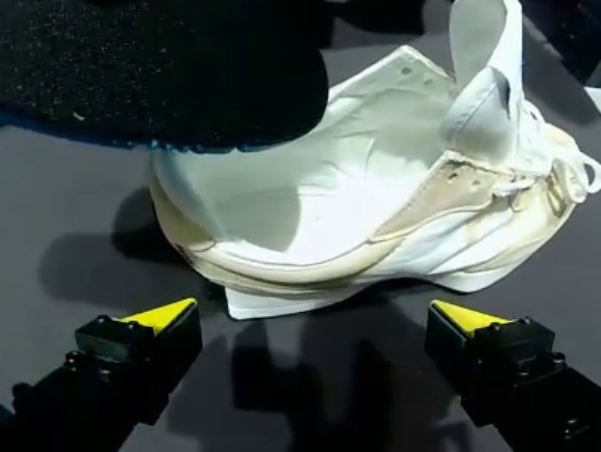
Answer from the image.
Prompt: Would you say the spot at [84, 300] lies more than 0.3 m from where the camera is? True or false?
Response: False

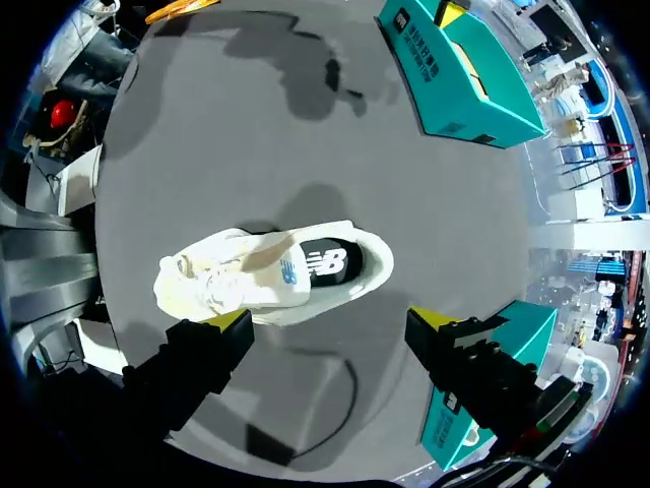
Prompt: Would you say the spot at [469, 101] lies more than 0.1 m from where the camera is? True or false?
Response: True

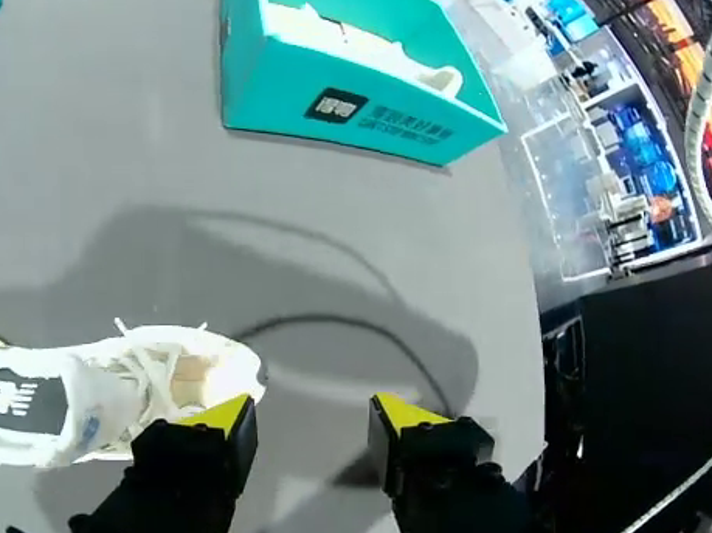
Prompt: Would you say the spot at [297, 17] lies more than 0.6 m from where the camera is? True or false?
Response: False

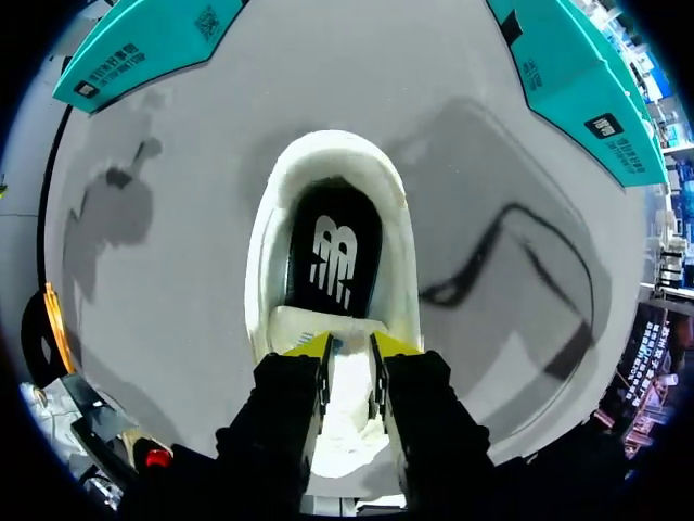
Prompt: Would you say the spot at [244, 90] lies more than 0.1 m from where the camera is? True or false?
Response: True

